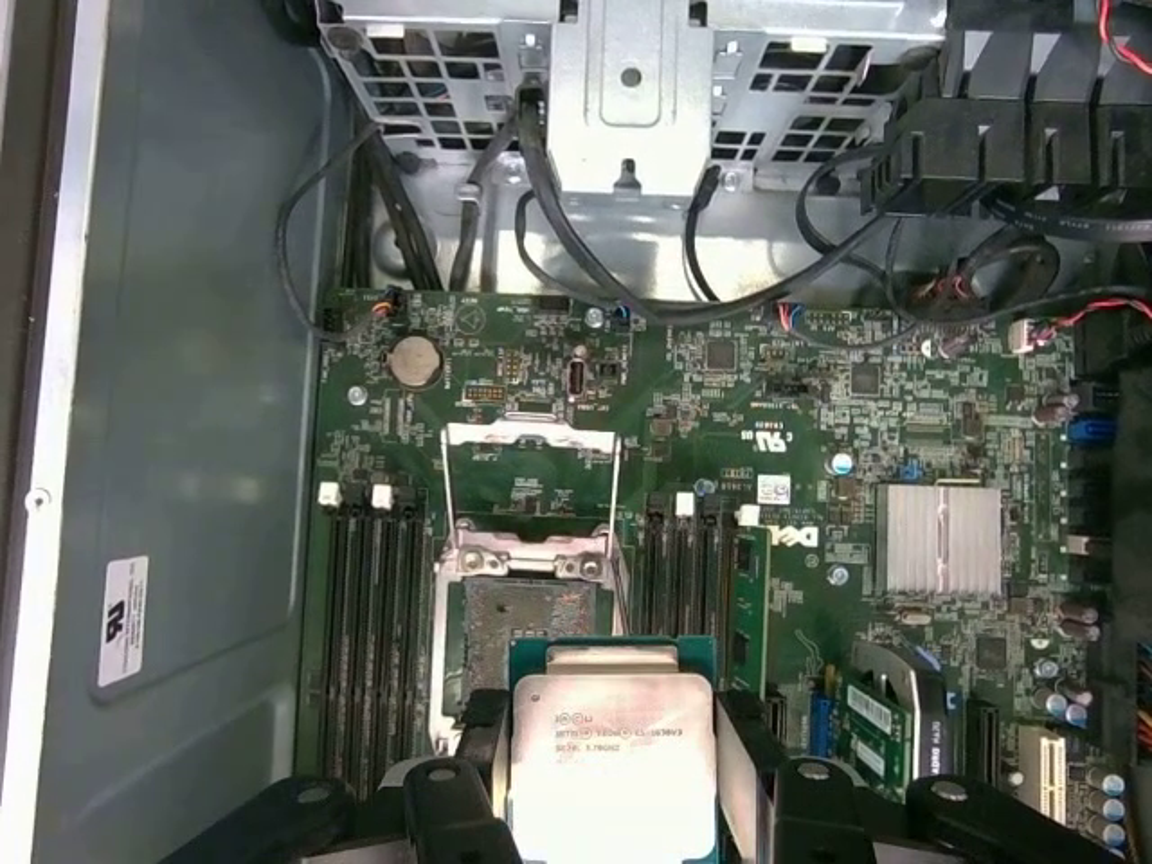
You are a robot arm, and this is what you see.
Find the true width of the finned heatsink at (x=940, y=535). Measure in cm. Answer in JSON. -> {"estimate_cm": 4.5}
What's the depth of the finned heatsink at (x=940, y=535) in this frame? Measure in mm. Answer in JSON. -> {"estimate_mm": 272}
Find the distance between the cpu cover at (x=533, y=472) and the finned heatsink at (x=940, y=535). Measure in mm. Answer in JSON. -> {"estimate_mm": 159}
